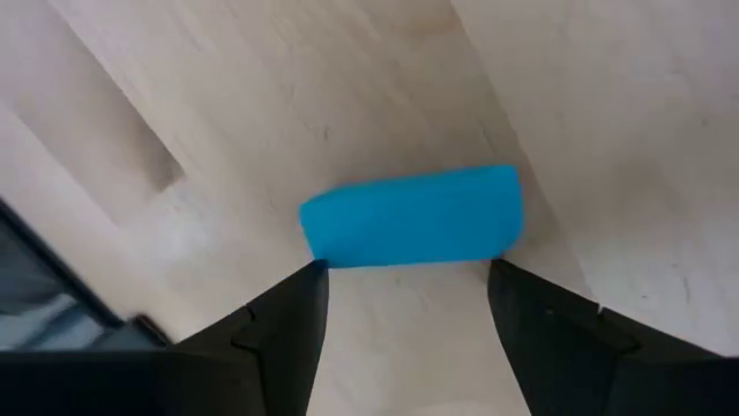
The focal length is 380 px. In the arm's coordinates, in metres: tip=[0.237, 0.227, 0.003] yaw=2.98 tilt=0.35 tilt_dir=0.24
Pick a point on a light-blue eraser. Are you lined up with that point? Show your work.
Light-blue eraser: at (411, 216)
Spot straight below the gripper: (416, 257)
Gap right in the picture ≈ 0.001 m
Gap up in the picture ≈ 0.021 m
Picture right, in the arm's axes = (cos(yaw), sin(yaw)) = (cos(2.98), sin(2.98)) = (-0.987, 0.161)
Picture up, in the arm's axes = (-sin(yaw), cos(yaw)) = (-0.161, -0.987)
Move = gap right * picture right + gap up * picture up = 0.001 * (-0.987, 0.161) + 0.021 * (-0.161, -0.987) = (-0.004, -0.021) m
New position = tip + move = (0.237, 0.227) + (-0.004, -0.021) = (0.233, 0.206) m
Length of the move = sqrt((-0.004)^2 + (-0.021)^2) = 0.021 m
Lined up (within 0.02 m)? 0.021 >= 0.02, so no
